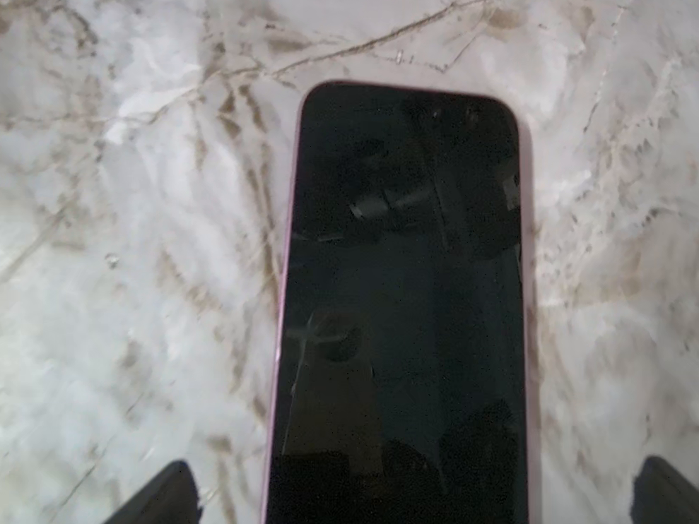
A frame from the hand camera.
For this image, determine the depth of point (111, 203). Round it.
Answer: 0.15m.
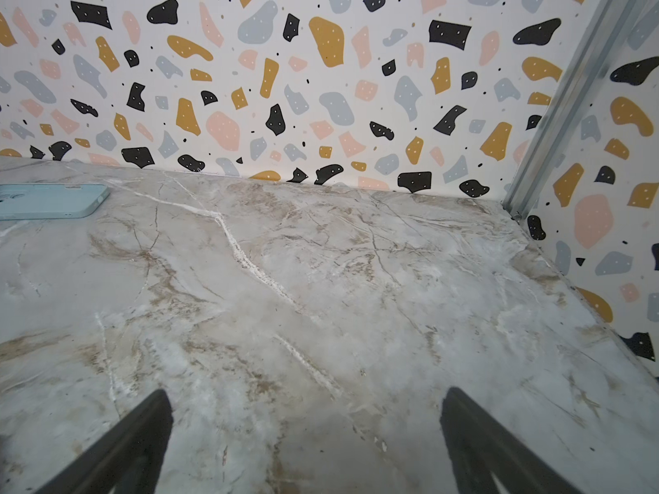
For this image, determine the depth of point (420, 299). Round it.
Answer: 0.28m.
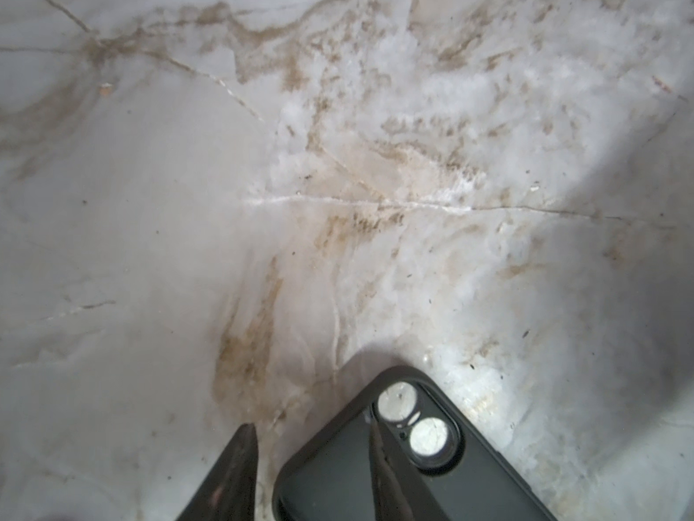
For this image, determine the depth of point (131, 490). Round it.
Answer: 0.10m.
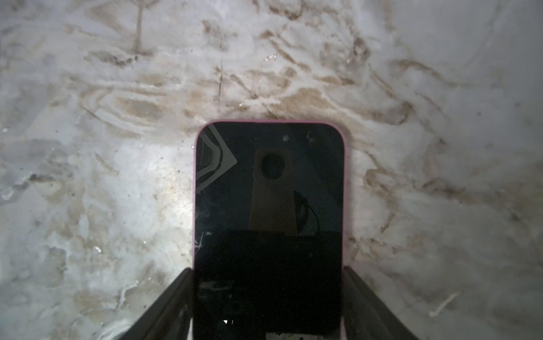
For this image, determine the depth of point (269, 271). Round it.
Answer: 0.09m.
